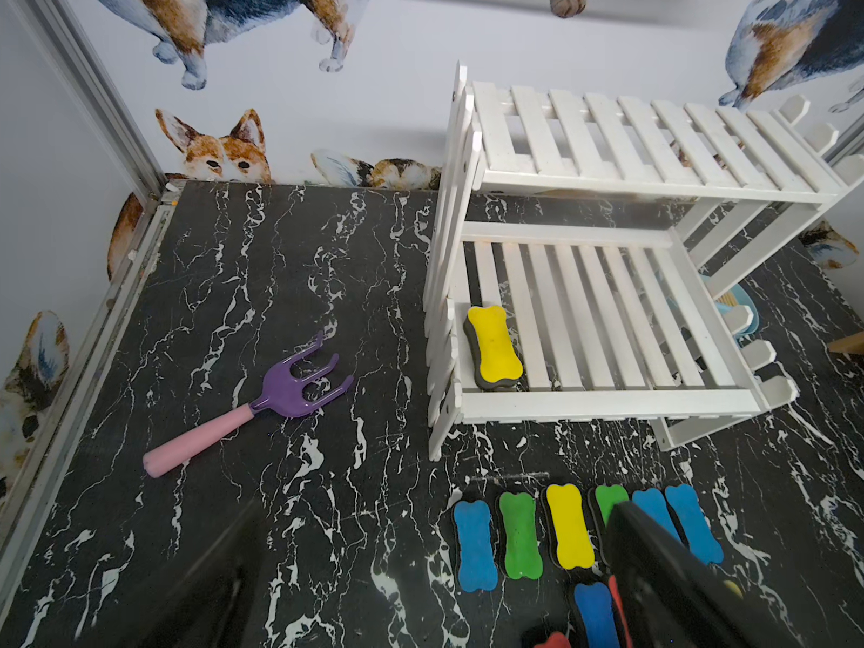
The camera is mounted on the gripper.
Should you shift left or right to be lined up with the pink handle near (192,441)? To reach the pink handle near (192,441), the hand has to go left.
How far does the TCP still need to travel forward to reach the level of the yellow eraser near (498,365)? Moving straight along its axis, the tool tip reaches the level of the yellow eraser near (498,365) after 0.190 meters.
What lateral correction lines the TCP up with the yellow eraser near (498,365)? The horizontal offset in the image from the tool tip to the yellow eraser near (498,365) is 0.050 meters to the right.
Still short of the pink handle near (192,441) after the jaws advance 0.5 meters straight ahead? no
